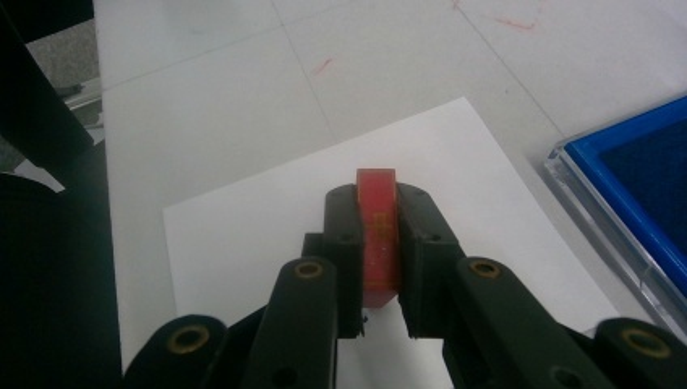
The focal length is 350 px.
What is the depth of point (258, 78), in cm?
18.4
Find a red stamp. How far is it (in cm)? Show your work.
Position in the image: (376, 235)
Edges: (375, 169), (383, 305)
Span in the image = √((383 − 375)² + (305 − 169)²) = 136 px
Real span ≈ 3.9 cm
Depth = focal length × real span ÷ span in the image = 350 × 3.9 ÷ 136 = 10.0 cm
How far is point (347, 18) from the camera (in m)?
0.20
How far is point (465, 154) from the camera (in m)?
0.15
